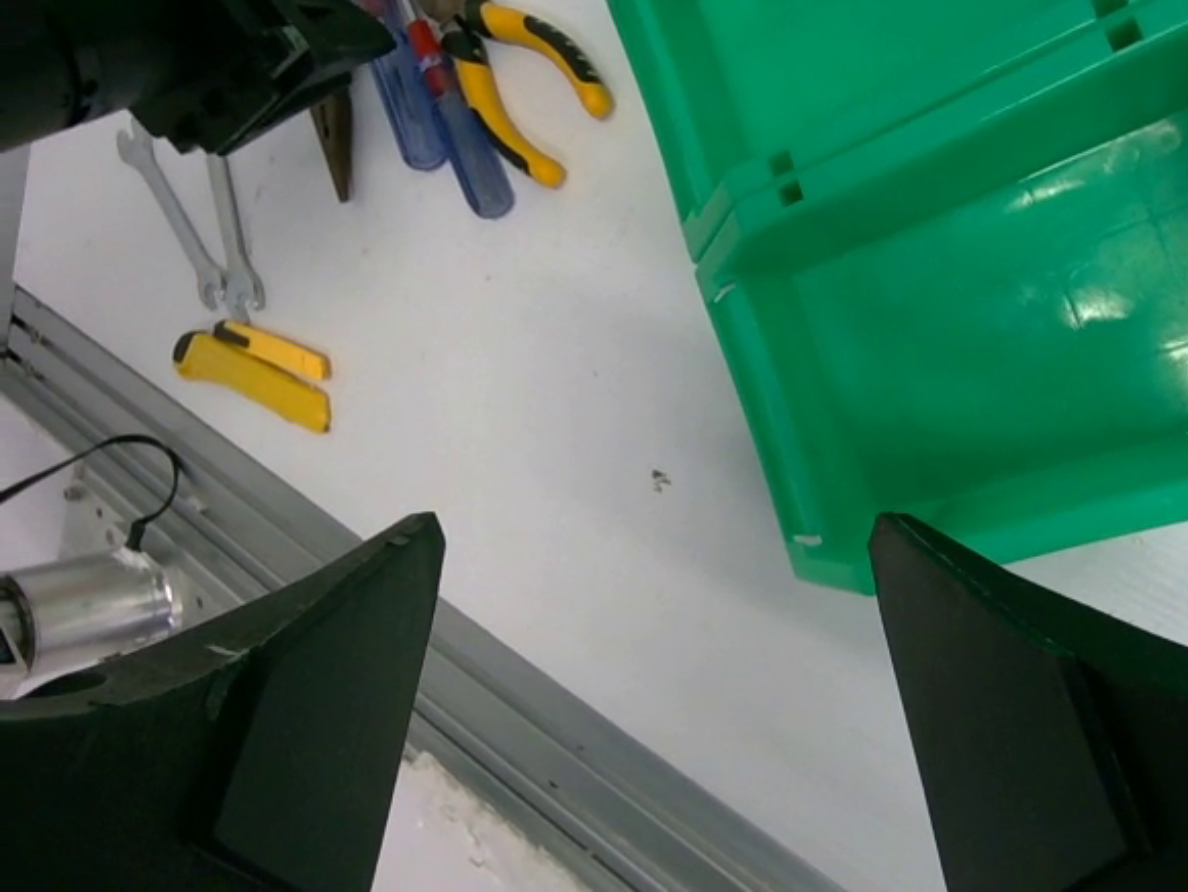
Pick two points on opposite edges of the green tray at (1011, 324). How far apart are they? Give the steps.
Physical size: about 11.7 cm
Edges: (988, 83), (1137, 528)
Apparent size = sqrt((1137 - 988)^2 + (528 - 83)^2) = 469 px
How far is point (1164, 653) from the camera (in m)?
0.081
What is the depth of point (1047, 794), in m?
0.082
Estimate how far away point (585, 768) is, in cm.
37.6
